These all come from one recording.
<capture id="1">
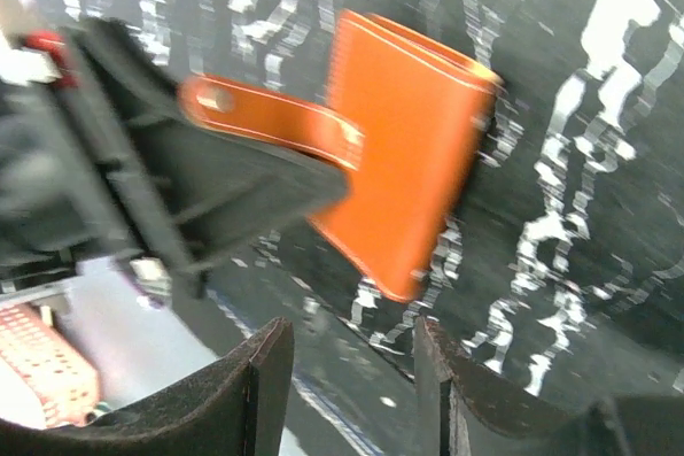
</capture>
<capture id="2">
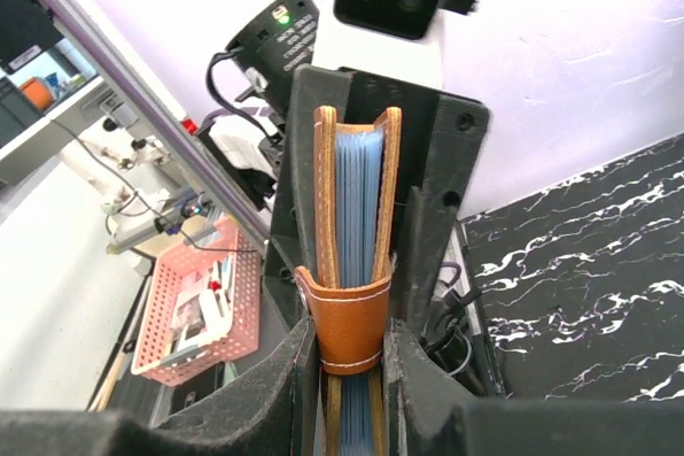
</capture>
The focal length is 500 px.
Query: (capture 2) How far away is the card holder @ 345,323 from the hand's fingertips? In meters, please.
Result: About 0.019 m straight-line.
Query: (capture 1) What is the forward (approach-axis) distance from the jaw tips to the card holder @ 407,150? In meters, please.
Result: I'd say 0.082 m.
